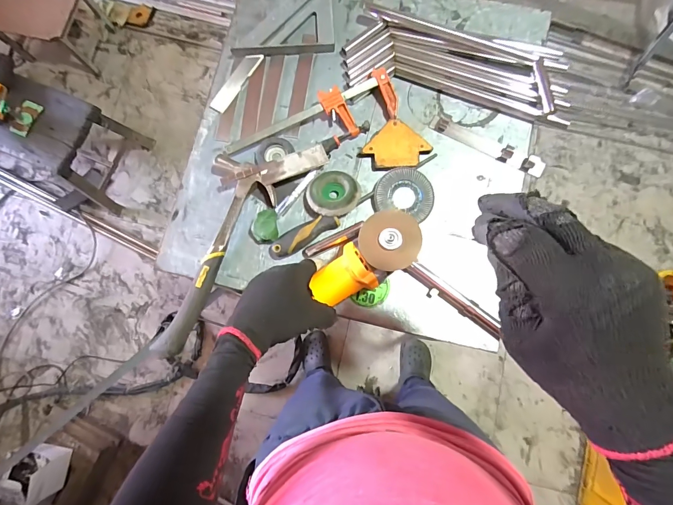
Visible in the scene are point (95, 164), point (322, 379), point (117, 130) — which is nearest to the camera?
point (322, 379)

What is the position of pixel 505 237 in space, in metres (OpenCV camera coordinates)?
(0.111, -0.010, 0.234)

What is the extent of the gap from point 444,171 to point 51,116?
1.270 m

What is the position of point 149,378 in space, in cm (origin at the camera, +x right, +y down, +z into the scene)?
(-75.1, 50.4, 143.9)

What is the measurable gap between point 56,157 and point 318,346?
1086 millimetres

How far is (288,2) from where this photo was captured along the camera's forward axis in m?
0.646

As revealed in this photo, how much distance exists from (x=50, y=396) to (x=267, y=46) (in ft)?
5.270

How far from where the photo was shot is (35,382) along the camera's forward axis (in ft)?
4.842

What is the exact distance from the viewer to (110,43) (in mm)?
1729

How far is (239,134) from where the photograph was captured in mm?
614

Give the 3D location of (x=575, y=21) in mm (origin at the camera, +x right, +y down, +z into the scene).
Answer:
(1171, -1129, 1752)

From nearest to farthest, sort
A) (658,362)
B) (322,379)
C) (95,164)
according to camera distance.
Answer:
(658,362)
(322,379)
(95,164)

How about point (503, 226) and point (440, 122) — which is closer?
point (503, 226)

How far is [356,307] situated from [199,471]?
0.957 ft

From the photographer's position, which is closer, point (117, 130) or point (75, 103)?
point (75, 103)

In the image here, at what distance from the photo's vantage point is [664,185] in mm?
1501

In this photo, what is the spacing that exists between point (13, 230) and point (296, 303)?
5.814 feet

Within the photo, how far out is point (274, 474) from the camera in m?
0.425

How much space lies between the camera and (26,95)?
1178 millimetres

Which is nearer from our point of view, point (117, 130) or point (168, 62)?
point (117, 130)

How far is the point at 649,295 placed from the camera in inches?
7.94

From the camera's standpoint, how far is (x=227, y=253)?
0.583 meters

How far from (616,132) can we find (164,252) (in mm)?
1835
